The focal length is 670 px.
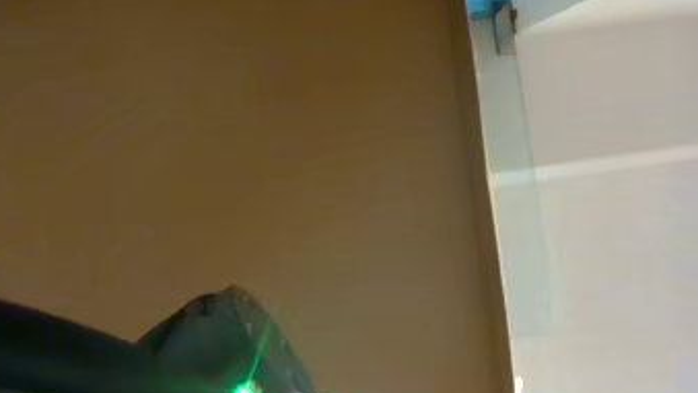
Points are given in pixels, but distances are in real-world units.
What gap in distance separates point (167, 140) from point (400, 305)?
1.275ft

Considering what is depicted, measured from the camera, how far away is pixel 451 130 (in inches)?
36.80

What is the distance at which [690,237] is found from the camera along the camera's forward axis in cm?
222.2

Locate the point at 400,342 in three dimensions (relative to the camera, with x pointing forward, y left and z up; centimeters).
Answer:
(92.6, -6.9, -20.1)

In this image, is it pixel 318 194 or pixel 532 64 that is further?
pixel 532 64

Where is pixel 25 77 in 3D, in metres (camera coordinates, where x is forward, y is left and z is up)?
(0.871, 0.435, 0.161)

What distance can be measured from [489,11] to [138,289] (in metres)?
1.581

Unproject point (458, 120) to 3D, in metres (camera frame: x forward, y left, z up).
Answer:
(0.936, -0.149, 0.105)

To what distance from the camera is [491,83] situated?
7.004ft

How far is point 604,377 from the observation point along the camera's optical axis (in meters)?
2.221

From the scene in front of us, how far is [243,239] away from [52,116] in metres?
0.307

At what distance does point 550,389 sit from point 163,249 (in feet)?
5.549

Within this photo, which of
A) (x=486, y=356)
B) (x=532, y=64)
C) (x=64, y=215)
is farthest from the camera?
(x=532, y=64)

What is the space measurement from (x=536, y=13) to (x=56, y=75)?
1494 millimetres

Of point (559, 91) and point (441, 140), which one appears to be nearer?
point (441, 140)

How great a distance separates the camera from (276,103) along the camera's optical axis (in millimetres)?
907

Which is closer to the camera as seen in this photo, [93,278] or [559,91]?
[93,278]

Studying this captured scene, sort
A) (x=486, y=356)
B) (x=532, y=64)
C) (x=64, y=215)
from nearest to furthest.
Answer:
(x=64, y=215), (x=486, y=356), (x=532, y=64)

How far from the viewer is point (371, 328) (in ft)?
3.024

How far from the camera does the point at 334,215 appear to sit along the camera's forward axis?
36.03 inches

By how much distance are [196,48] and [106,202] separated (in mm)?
242

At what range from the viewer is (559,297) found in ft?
7.208

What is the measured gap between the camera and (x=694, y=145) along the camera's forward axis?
219.6 cm
